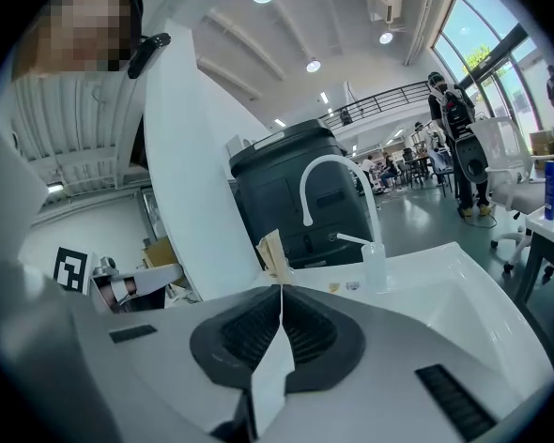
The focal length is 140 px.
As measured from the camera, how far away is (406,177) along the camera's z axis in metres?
3.078

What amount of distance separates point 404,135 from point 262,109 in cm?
562.6

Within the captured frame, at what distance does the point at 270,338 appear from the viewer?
0.090 metres

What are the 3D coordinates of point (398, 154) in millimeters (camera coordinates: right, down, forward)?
(4046, -2214, 3526)

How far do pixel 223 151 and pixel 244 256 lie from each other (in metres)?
1.731

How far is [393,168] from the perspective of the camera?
3244 millimetres

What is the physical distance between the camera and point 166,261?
1171 millimetres

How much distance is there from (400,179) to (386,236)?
2.953 metres

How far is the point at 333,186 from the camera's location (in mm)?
535

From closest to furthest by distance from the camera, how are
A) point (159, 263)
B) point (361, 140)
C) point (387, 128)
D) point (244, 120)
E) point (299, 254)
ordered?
point (299, 254) → point (159, 263) → point (244, 120) → point (387, 128) → point (361, 140)

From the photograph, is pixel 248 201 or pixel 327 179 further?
pixel 248 201

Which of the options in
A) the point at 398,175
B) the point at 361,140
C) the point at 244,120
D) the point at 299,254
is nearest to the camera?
the point at 299,254

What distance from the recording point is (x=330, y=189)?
1.772 ft

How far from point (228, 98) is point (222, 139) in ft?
3.792

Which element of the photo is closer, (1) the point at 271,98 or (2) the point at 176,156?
(2) the point at 176,156

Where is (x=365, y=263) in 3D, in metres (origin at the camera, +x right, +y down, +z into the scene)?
(0.219, 0.105, 0.310)

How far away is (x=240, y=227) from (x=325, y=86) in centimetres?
605.7

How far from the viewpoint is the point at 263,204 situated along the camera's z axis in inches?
24.68

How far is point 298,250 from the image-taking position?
2.065 feet

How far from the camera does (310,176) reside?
54.8cm

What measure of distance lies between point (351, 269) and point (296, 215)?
30.3 centimetres

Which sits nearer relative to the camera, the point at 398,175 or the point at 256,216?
the point at 256,216

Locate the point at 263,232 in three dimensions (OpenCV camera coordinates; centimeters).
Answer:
(-6.4, 5.1, 66.1)
